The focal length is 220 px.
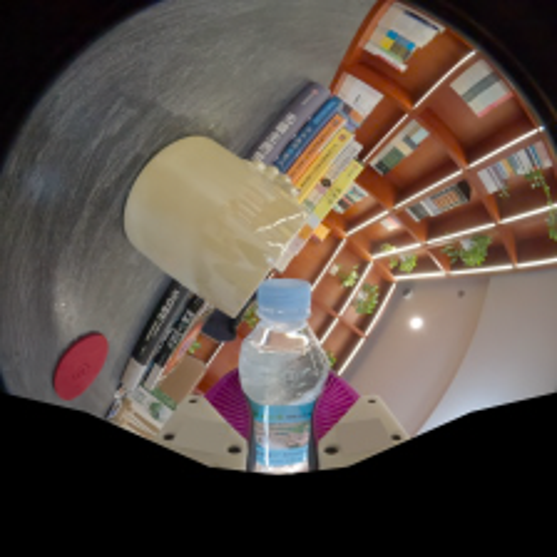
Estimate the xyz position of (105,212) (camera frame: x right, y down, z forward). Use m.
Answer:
(-0.087, -0.032, 0.078)

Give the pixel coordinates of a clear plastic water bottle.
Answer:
(282, 369)

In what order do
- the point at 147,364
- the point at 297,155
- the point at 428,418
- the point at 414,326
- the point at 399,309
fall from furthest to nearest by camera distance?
the point at 399,309
the point at 414,326
the point at 428,418
the point at 147,364
the point at 297,155

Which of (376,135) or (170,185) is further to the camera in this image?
(376,135)

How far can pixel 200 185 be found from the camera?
0.294 ft

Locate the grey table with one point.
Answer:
(113, 113)

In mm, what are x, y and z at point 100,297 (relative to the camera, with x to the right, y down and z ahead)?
(-126, 14, 112)

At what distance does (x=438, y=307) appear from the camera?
68.59 inches

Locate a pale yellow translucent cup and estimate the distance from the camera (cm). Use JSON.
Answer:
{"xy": [212, 220], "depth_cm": 9.0}

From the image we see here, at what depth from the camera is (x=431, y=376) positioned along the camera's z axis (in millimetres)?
1351

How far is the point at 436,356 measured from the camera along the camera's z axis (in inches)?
56.61

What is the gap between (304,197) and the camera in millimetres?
256

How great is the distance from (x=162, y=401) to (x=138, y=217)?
378mm

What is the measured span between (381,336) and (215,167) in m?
2.63

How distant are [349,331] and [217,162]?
262.7cm

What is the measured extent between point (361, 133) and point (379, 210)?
0.87 m

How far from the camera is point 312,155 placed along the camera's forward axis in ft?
0.71

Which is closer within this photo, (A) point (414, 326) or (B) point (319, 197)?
(B) point (319, 197)

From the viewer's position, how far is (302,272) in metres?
2.48

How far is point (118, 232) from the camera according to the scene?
9.8 centimetres
